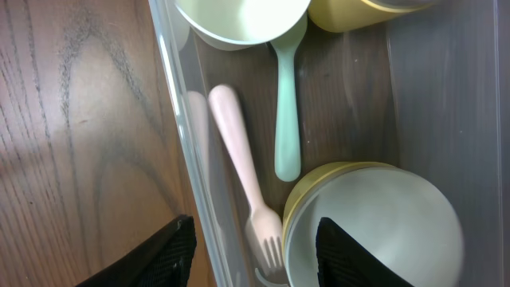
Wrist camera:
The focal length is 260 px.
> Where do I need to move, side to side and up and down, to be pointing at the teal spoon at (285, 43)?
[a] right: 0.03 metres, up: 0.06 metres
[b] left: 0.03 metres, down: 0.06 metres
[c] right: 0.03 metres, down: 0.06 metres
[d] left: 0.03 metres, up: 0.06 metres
[a]
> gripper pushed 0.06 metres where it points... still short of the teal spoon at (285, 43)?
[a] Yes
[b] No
[a]
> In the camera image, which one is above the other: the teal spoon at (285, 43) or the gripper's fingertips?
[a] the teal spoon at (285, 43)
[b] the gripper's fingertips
[a]
